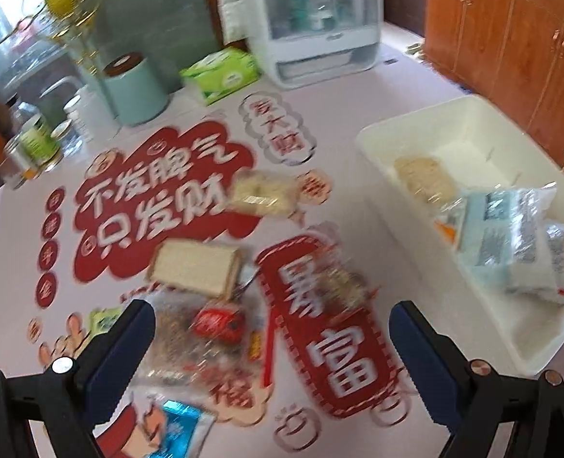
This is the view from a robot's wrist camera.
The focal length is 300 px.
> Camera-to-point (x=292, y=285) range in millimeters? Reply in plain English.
Around 309 mm.
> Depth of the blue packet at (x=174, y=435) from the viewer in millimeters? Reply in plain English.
Approximately 212 mm.
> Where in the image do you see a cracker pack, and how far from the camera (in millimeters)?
(x=266, y=191), 348 mm
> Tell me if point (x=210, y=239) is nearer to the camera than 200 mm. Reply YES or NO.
NO
